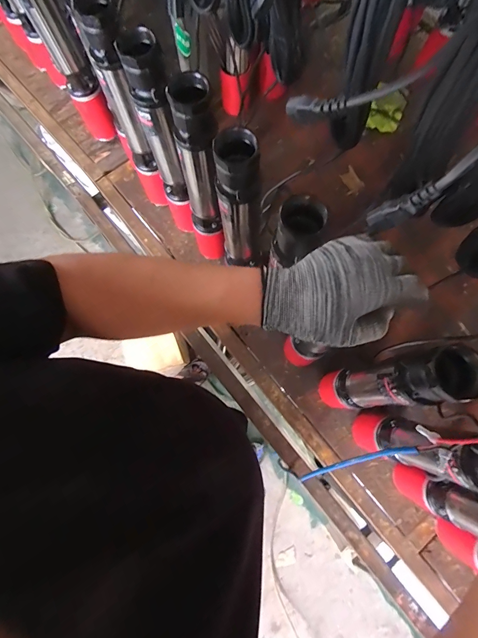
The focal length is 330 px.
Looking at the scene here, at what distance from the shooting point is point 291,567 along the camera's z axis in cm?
138.0

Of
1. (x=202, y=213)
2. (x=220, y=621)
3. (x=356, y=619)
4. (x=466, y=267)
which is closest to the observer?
(x=220, y=621)

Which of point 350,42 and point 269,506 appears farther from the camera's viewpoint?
point 269,506

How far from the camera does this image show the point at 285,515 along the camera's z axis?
1.42 m

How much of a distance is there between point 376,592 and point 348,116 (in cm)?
166.1

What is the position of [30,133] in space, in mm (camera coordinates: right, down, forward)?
(-559, -499, 891)

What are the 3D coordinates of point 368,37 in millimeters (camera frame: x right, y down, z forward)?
(145, -315, 359)

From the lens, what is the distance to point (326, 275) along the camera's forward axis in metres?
0.31

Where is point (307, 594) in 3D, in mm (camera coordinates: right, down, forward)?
(275, 1091, 1360)

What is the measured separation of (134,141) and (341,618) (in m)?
1.77

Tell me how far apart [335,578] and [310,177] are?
150.6cm

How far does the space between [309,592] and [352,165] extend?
1574mm

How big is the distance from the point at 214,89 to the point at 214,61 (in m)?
0.07

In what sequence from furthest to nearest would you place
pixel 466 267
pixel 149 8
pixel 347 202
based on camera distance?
pixel 149 8 → pixel 347 202 → pixel 466 267

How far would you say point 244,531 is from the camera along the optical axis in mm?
349

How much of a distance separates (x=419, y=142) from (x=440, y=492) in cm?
53.8

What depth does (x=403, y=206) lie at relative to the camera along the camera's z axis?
0.934 feet

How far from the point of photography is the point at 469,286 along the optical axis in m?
0.79

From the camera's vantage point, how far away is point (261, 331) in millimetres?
786

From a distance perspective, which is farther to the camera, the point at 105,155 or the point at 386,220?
the point at 105,155

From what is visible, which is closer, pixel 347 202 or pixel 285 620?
pixel 347 202

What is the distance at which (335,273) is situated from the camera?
30.5 centimetres

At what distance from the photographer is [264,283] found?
329mm
